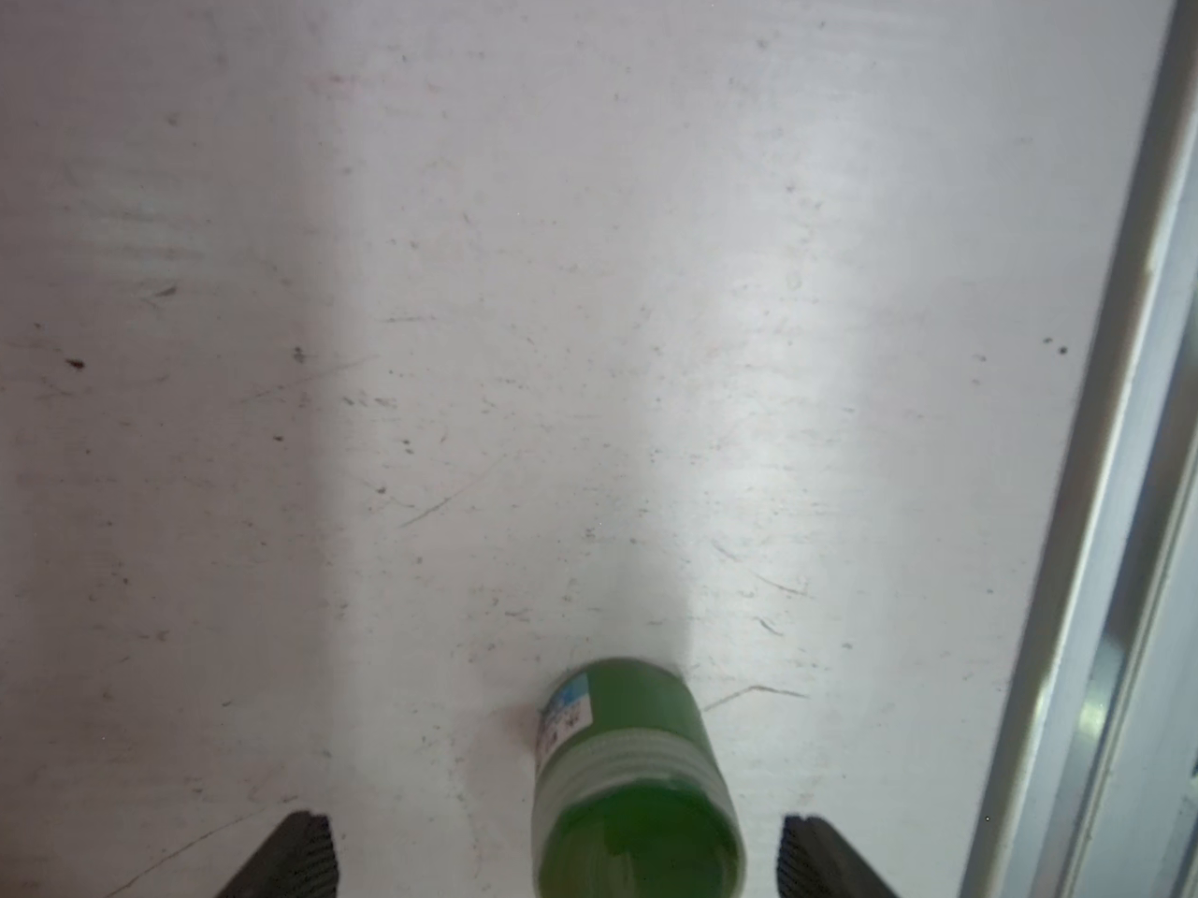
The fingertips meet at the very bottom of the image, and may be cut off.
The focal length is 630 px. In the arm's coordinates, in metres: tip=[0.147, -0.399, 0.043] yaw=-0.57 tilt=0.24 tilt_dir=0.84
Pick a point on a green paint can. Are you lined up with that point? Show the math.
Green paint can: pixel (631, 813)
Going straight down, the gripper lands at: (573, 852)
Gap right in the picture ≈ 0.008 m
Gap up in the picture ≈ 0.009 m
Picture right, in the arm's axes = (cos(yaw), sin(yaw)) = (cos(-0.57), sin(-0.57)) = (0.842, -0.540)
Picture up, in the arm's axes = (-sin(yaw), cos(yaw)) = (0.540, 0.842)
Move = gap right × picture right + gap up × picture up = 0.008 × (0.842, -0.540) + 0.009 × (0.540, 0.842) = (0.012, 0.003) m
Goal = tip + move = (0.147, -0.399) + (0.012, 0.003) = (0.159, -0.396) m
Length of the move = √(0.012² + 0.003²) = 0.012 m
Lined up (within 0.02 m)? 0.012 < 0.02, so yes
